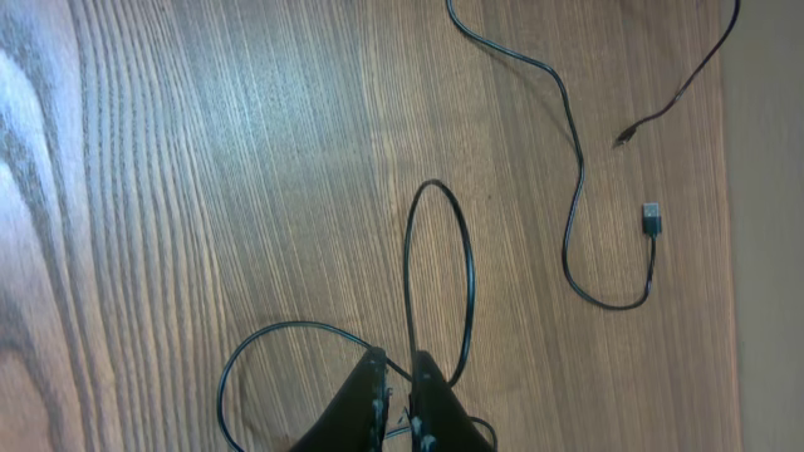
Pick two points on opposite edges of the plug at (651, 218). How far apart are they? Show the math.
Real size ~ 3.1 cm
Opposite edges: (650, 204), (653, 236)
Size in the image = sqrt((653 - 650)**2 + (236 - 204)**2) = 32 px
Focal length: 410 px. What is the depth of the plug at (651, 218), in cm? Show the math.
Distance = focal length * real size / size in the image = 410 * 3.1 / 32 = 39.7 cm
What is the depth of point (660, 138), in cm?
39.3
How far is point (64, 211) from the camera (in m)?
0.243
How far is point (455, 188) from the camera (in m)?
0.326
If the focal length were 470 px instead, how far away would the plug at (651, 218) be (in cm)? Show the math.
Distance = focal length * real size / size in the image = 470 * 3.1 / 32 = 45.5 cm
